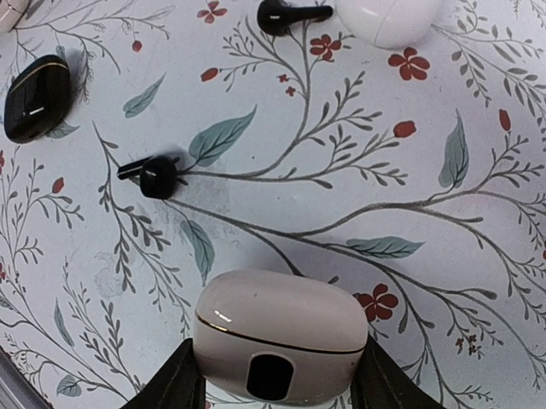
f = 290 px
What depth would a depth sensor at the camera report for pixel (419, 117)? No need to be exact. Tell me briefly.
Pixel (419, 117) is at a depth of 10 centimetres.
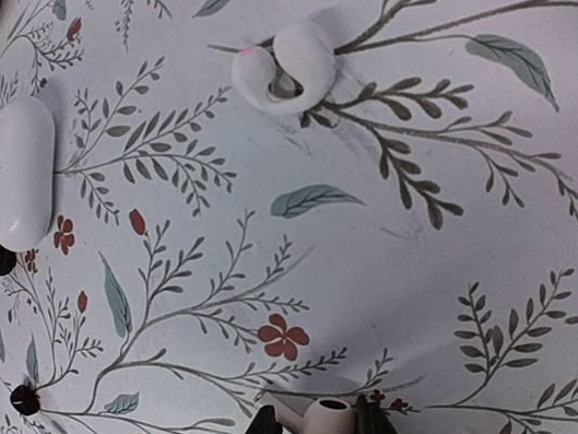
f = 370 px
What depth would a depth sensor at the camera report for pixel (509, 277)? No need to be exact. Tell me briefly.
Pixel (509, 277) is at a depth of 8 centimetres.
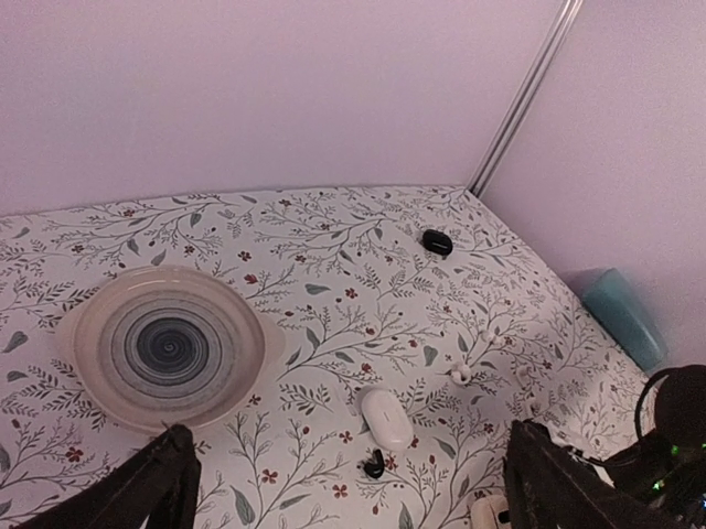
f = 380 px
What depth would a depth sensor at the camera report for pixel (119, 96)? No need to be exact. Tell me briefly.
Pixel (119, 96) is at a depth of 36 centimetres.
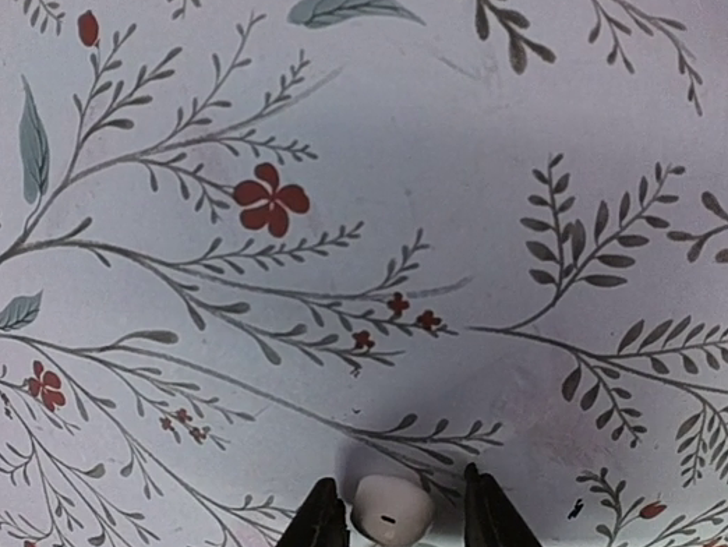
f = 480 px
What depth would a depth sensor at the camera report for pixel (331, 405)? No need to be exact. Tell me briefly.
Pixel (331, 405) is at a depth of 10 centimetres.
